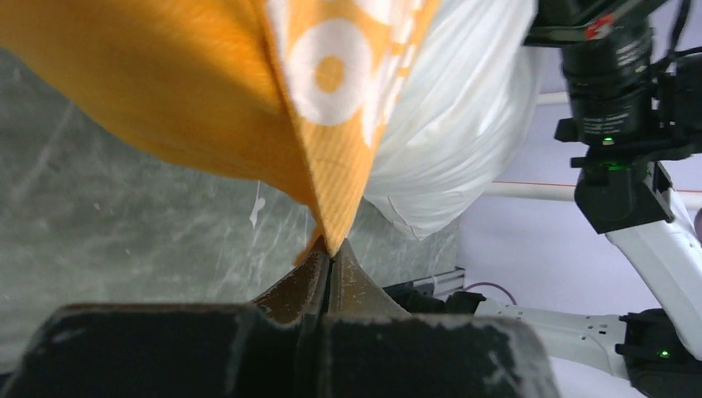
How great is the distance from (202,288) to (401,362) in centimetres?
36.2

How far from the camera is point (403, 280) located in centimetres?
67.0

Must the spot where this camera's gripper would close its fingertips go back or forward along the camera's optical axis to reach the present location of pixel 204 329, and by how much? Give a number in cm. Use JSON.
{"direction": "back", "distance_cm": 11.7}

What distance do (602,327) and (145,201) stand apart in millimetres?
540

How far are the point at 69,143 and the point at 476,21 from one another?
0.960 feet

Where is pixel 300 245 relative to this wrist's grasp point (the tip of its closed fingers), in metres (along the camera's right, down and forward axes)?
(-0.056, 0.038, 0.302)

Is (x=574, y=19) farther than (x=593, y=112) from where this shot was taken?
No

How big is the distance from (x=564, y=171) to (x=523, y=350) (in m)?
0.886

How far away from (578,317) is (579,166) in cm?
26.4

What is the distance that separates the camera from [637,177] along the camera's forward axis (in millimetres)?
296

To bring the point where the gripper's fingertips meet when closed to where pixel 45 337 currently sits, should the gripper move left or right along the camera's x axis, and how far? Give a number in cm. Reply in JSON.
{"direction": "left", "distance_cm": 2.2}

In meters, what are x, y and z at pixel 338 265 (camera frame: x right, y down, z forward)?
(-0.004, 0.019, 0.108)

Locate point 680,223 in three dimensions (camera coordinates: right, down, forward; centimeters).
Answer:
(29.8, 2.0, 31.8)

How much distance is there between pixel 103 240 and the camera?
11.02 inches

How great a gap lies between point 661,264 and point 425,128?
10.58 inches

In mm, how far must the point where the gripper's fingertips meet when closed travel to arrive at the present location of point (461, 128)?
179

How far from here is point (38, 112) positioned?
9.49 inches

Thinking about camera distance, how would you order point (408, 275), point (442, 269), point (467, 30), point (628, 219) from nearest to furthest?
point (467, 30) < point (628, 219) < point (408, 275) < point (442, 269)

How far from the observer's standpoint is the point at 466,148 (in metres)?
0.318

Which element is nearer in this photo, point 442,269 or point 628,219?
point 628,219

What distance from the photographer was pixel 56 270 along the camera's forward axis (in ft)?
0.851

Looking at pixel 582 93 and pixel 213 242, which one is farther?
pixel 213 242

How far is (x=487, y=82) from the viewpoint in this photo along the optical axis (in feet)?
0.843

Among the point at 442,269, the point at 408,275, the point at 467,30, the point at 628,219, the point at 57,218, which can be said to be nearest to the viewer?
the point at 467,30

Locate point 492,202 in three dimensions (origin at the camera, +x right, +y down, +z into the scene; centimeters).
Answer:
(35.3, 0.4, 87.9)

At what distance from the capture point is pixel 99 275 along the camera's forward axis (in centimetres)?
28.1

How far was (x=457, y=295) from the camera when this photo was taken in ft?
2.030
